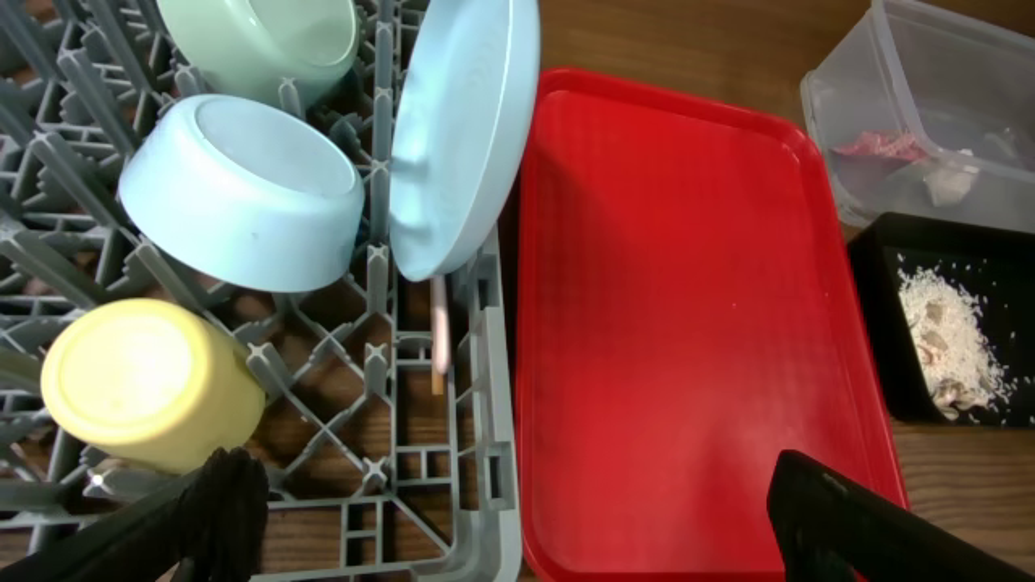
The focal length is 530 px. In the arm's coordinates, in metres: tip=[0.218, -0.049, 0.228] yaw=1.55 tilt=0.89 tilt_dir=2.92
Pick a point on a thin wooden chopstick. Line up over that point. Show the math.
Thin wooden chopstick: at (437, 330)
Spot straight below the gripper: (416, 505)
Offset right in the image ≈ 0.001 m
Offset up in the image ≈ 0.096 m
Image right, in the arm's axes = (cos(yaw), sin(yaw)) = (cos(1.55), sin(1.55)) = (0.021, 1.000)
Image up, in the arm's axes = (-sin(yaw), cos(yaw)) = (-1.000, 0.021)
Move = offset right × image right + offset up × image up = 0.001 × (0.021, 1.000) + 0.096 × (-1.000, 0.021) = (-0.096, 0.003) m
Goal = tip + move = (0.218, -0.049) + (-0.096, 0.003) = (0.122, -0.046) m
Distance to move = √((-0.096)² + 0.003²) = 0.096 m
Lined up already (within 0.02 m)? 0.096 ≥ 0.02, so no
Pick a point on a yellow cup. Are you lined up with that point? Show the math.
Yellow cup: at (146, 375)
Spot straight below the gripper: (416, 505)
Offset right in the image ≈ -0.114 m
Offset up in the image ≈ 0.042 m
Image right, in the arm's axes = (cos(yaw), sin(yaw)) = (cos(1.55), sin(1.55)) = (0.021, 1.000)
Image up, in the arm's axes = (-sin(yaw), cos(yaw)) = (-1.000, 0.021)
Move = offset right × image right + offset up × image up = -0.114 × (0.021, 1.000) + 0.042 × (-1.000, 0.021) = (-0.044, -0.113) m
Goal = tip + move = (0.218, -0.049) + (-0.044, -0.113) = (0.174, -0.162) m
Distance to move = √((-0.044)² + (-0.113)²) = 0.121 m
Lined up (within 0.02 m)? 0.121 ≥ 0.02, so no
